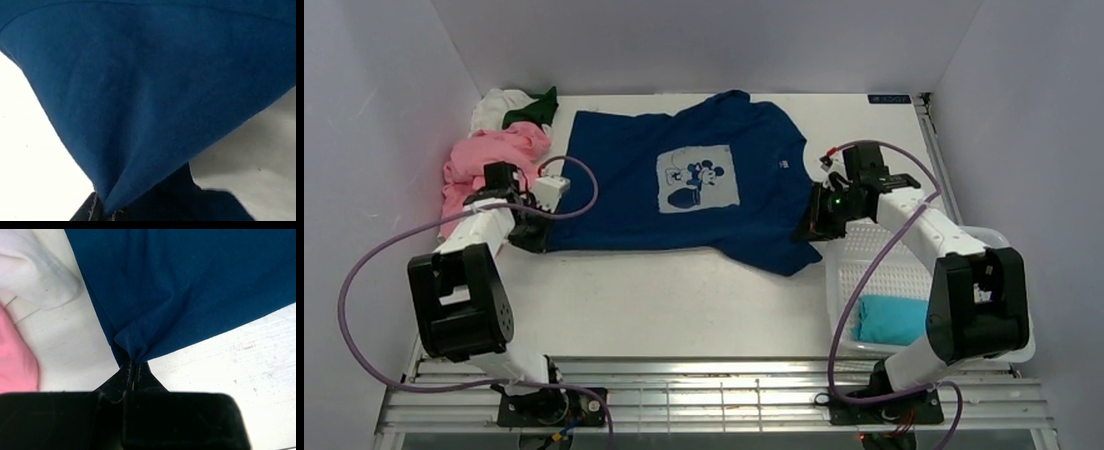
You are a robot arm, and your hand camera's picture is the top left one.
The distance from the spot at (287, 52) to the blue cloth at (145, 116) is 7.2 cm.
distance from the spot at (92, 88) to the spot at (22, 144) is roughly 13.6 cm
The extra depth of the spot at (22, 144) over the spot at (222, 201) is 10.7 cm.
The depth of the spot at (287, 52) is 17.4 cm.
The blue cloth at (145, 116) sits 19.0 cm from the camera.
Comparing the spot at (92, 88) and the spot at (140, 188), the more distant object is the spot at (92, 88).
